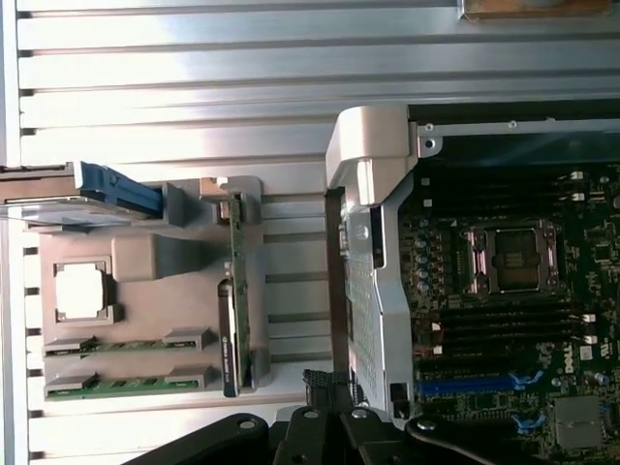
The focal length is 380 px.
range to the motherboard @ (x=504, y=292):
36.3 centimeters.
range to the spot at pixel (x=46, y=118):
38.3 centimeters.
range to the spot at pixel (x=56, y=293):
35.5 centimeters.
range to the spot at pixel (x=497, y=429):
36.3 centimeters.
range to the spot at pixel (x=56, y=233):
36.1 centimeters.
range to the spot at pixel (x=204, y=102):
38.9 centimeters.
